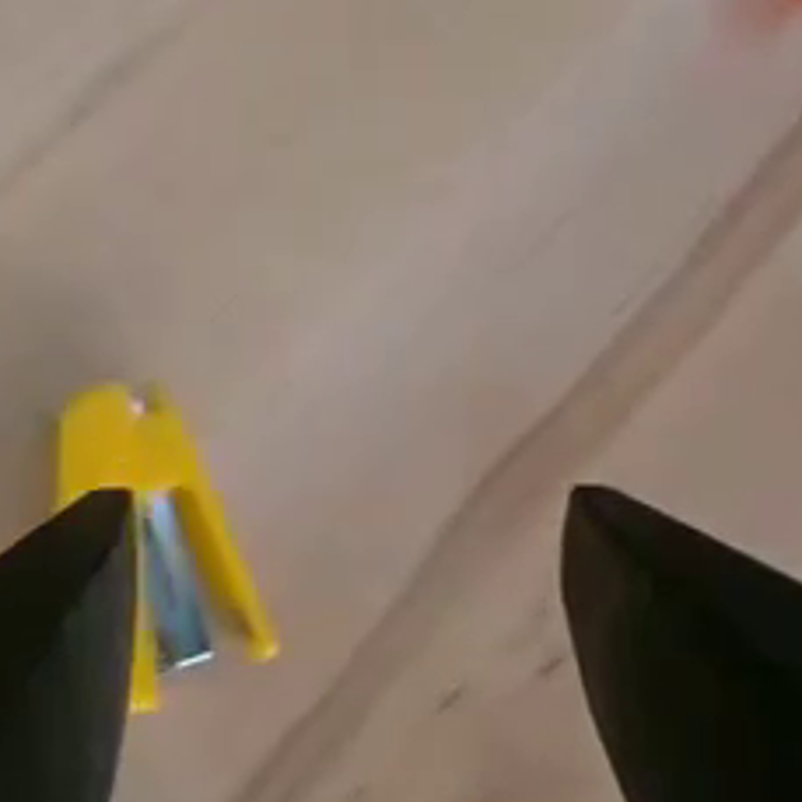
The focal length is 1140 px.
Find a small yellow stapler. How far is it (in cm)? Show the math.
Pixel: (124, 439)
Opposite edges: (91, 391), (199, 661)
Apparent size = √((199 - 91)² + (661 - 391)²) = 291 px
Actual size ≈ 3.7 cm
Distance from the camera = focal length · actual size / apparent size = 1140 · 3.7 / 291 = 14.5 cm
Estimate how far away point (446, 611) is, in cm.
15.9
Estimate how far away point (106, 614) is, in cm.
9.0
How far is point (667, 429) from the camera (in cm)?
17.2
